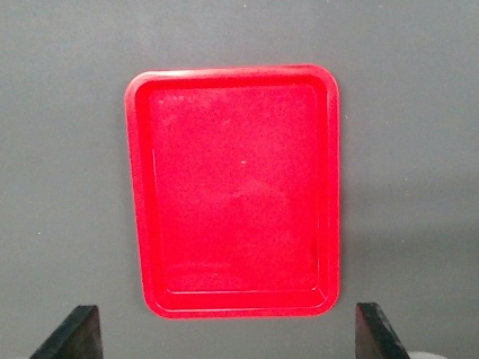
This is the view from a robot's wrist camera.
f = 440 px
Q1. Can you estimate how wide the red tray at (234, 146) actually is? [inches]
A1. Measured across, the red tray at (234, 146) comes to 10.6 in.

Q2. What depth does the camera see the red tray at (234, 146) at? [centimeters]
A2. The red tray at (234, 146) has a depth from the camera of 57.9 cm.

